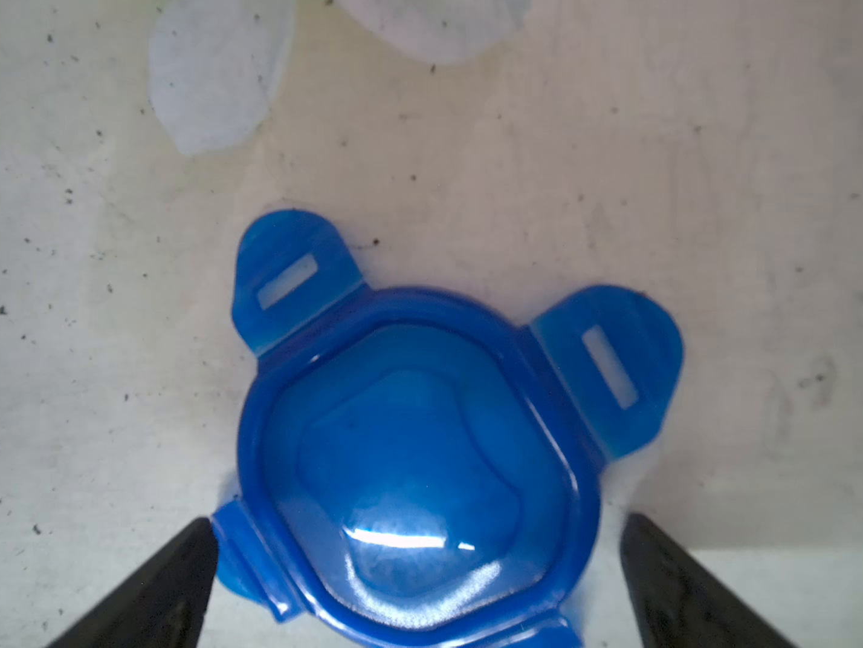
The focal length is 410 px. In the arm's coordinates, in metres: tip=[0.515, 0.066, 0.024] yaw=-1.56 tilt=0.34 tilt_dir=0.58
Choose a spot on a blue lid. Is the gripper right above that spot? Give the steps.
Blue lid: pixel (436, 427)
Where the gripper would land: (423, 512)
Error right in the picture ≈ 0.002 m
Error up in the picture ≈ 0.020 m
Picture right, in the arm's axes = (cos(yaw), sin(yaw)) = (cos(-1.56), sin(-1.56)) = (0.011, -1.000)
Picture up, in the arm's axes = (-sin(yaw), cos(yaw)) = (1.000, 0.011)
Move = error right × picture right + error up × picture up = 0.002 × (0.011, -1.000) + 0.020 × (1.000, 0.011) = (0.020, -0.002) m
Goal = tip + move = (0.515, 0.066) + (0.020, -0.002) = (0.535, 0.064) m
Distance to move = √(0.020² + (-0.002)²) = 0.02010 m
Lined up (within 0.02 m)? 0.02010 ≥ 0.02, so no
